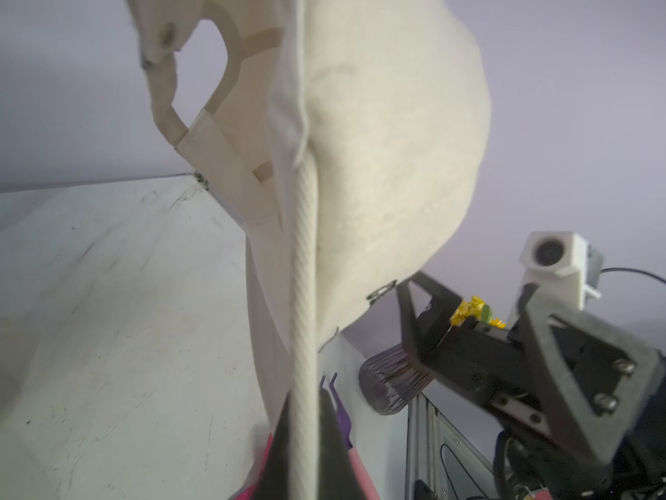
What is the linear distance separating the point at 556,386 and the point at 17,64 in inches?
21.32

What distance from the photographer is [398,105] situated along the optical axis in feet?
0.218

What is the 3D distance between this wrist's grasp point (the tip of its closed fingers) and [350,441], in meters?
0.452

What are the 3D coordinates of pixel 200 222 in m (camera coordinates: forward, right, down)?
(0.563, -0.278, -0.054)

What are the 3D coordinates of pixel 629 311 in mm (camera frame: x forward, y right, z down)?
(543, 522, 100)

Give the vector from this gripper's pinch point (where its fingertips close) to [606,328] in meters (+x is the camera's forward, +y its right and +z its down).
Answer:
(0.062, 0.149, -0.011)

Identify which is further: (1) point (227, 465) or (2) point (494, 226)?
(2) point (494, 226)

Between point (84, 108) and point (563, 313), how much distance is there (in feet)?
1.852

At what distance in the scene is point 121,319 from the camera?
34.1cm

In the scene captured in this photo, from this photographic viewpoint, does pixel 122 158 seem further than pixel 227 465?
Yes

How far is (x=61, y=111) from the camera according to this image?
13.70 inches

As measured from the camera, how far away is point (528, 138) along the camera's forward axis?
0.508 metres

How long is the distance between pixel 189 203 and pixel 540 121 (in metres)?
0.671

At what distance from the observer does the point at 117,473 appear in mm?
253

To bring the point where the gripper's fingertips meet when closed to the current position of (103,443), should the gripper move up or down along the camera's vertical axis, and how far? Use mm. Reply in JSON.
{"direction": "down", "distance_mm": 128}

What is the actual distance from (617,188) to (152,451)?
74.6 centimetres

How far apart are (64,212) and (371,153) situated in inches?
19.99

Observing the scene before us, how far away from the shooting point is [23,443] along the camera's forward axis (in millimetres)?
221

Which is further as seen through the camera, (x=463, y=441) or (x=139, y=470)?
(x=463, y=441)

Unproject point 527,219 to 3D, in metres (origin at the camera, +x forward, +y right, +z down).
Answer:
(0.544, 0.352, -0.052)

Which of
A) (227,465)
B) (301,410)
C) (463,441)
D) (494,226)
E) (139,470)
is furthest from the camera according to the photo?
(463,441)

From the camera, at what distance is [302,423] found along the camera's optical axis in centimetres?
6.2

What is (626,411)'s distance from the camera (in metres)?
0.150

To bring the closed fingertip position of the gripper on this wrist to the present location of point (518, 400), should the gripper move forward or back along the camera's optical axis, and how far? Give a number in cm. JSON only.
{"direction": "forward", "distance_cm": 10.2}

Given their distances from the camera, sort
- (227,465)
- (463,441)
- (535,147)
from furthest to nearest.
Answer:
(463,441) > (535,147) > (227,465)

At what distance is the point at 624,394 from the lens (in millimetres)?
152

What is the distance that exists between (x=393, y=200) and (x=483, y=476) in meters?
0.833
